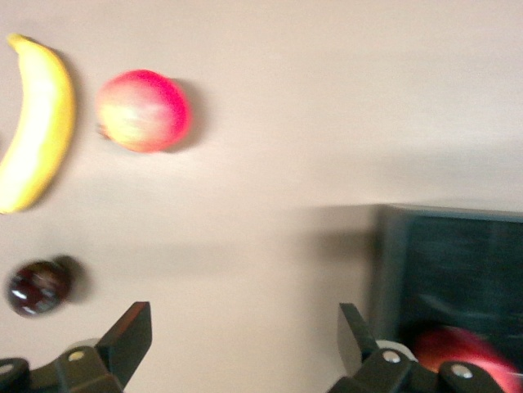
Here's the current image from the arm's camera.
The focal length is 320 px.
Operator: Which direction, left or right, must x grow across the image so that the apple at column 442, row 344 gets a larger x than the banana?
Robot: Right
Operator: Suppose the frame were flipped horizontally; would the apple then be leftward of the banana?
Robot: Yes
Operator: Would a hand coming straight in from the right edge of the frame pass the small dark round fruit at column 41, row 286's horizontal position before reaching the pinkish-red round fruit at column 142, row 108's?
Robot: No
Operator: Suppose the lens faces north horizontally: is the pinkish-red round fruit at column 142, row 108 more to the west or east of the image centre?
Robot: West
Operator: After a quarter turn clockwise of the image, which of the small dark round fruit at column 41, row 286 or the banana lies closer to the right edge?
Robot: The banana
